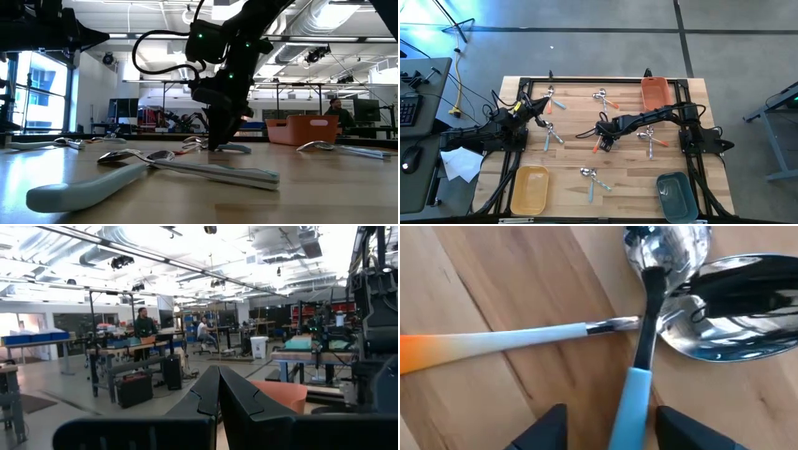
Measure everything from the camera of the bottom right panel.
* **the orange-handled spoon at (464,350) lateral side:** Left
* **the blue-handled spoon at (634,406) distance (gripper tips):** 0.7 inches
